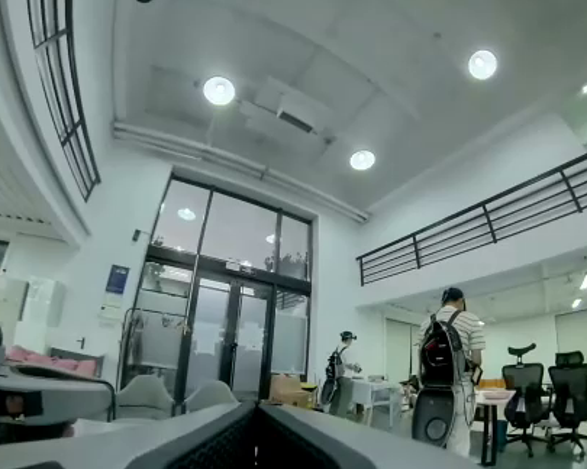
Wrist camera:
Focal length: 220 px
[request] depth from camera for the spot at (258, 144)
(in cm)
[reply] 469.2 centimetres
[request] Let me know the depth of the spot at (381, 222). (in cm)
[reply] 527.2 centimetres
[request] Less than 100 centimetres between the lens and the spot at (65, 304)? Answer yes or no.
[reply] no
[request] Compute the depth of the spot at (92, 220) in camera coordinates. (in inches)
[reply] 105.9 inches
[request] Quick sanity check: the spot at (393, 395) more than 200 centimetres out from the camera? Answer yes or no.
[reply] yes
